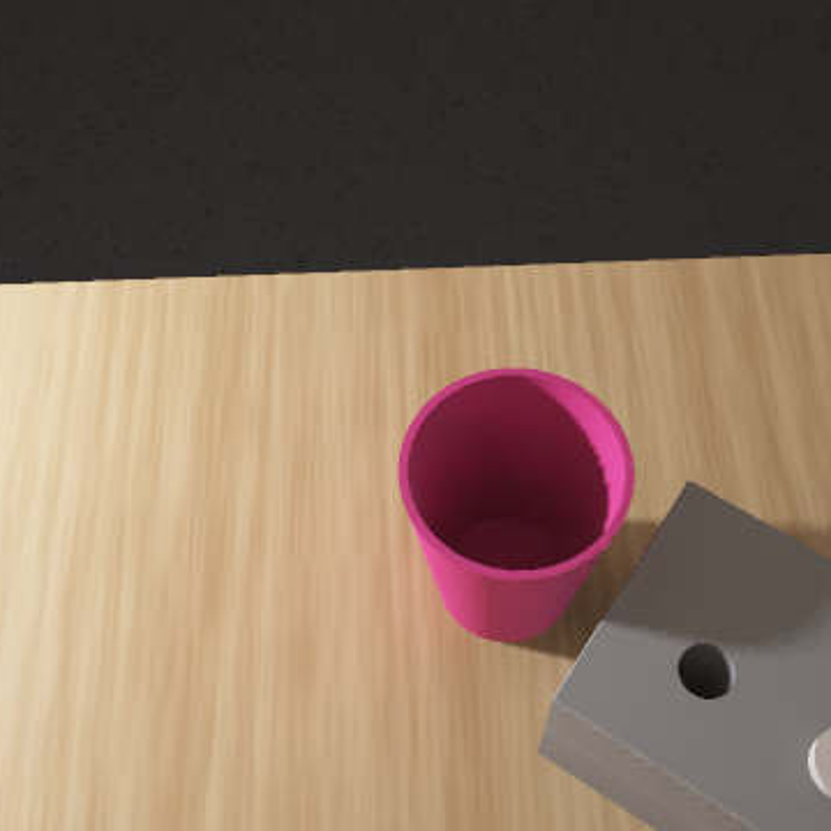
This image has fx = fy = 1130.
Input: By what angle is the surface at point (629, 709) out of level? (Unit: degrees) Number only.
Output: 0
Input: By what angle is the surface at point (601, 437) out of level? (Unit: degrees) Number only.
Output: 82
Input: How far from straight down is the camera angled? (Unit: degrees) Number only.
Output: 29
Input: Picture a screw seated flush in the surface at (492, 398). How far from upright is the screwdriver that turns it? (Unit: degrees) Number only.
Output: 83
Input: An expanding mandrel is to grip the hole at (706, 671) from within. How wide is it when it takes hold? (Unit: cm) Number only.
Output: 2
